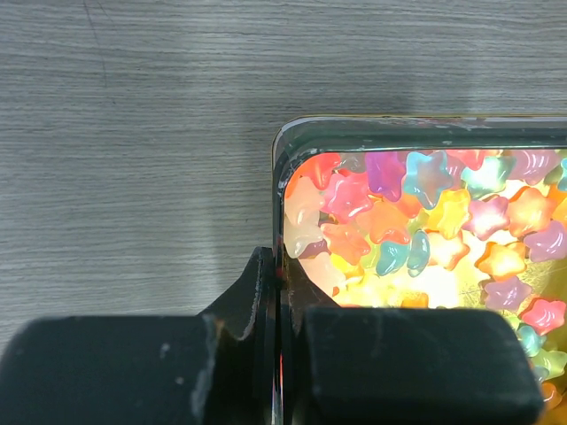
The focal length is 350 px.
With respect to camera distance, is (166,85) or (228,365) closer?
(228,365)

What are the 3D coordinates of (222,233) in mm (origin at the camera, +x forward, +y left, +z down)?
(235, 41, 13)

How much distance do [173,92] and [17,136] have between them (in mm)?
92

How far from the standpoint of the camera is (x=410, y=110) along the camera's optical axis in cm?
23.9

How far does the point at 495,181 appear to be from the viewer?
14.7 cm

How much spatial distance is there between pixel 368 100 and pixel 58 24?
0.19m

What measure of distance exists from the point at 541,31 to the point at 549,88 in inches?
1.59

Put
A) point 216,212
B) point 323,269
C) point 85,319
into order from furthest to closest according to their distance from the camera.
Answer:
1. point 216,212
2. point 323,269
3. point 85,319

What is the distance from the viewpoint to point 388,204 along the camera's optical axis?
147 mm

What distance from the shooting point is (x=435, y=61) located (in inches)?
9.24

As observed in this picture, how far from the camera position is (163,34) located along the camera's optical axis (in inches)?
7.92

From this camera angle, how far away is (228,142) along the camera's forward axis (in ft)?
0.73

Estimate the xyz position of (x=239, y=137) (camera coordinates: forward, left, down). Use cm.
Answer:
(22.3, 2.9, -4.9)

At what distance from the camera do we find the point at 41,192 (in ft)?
0.68

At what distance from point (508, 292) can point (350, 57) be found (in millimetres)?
164

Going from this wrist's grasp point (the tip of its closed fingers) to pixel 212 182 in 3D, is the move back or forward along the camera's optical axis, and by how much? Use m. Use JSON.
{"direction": "forward", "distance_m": 0.077}

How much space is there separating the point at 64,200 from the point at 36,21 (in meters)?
0.10

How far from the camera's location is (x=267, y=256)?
132mm

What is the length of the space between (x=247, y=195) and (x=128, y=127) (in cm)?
8.4

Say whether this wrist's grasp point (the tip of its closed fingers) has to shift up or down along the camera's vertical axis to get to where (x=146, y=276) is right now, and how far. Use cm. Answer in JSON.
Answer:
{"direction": "down", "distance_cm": 2.4}

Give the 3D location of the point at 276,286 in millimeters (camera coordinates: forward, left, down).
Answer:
(110, 2, 23)

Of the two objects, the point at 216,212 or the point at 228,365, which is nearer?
the point at 228,365

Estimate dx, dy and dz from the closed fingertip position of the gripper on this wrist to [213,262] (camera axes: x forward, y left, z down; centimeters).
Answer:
(8.9, 4.5, 1.5)

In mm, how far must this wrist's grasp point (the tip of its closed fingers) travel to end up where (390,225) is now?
51

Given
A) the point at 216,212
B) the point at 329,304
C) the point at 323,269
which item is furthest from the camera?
the point at 216,212

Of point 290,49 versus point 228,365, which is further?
point 290,49

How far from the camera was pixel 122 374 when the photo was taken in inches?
1.20
